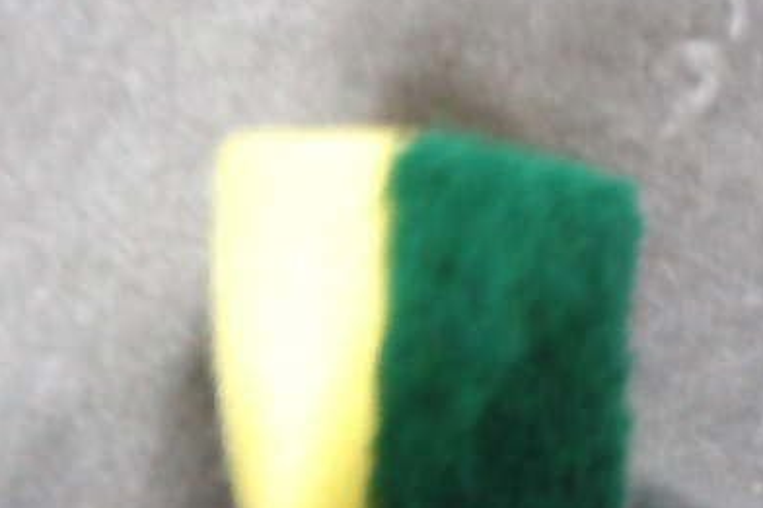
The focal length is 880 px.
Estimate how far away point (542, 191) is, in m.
0.10
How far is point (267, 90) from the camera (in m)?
0.13
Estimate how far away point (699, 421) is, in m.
0.14
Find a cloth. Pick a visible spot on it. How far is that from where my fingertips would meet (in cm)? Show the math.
Where the fingertips would meet: at (475, 497), depth ≈ 13.4 cm
Cloth: at (421, 446), depth ≈ 9.6 cm
Ahead = object depth − fingertip depth = 9.6 − 13.4 = -3.8 cm
Right of the fingertips ≈ -0.6 cm
Down from the fingertips ≈ -1.3 cm
Straight-line distance = √(ahead² + right² + down²) = √((-3.8)² + (-0.6)² + (-1.3)²) = 4.1 cm
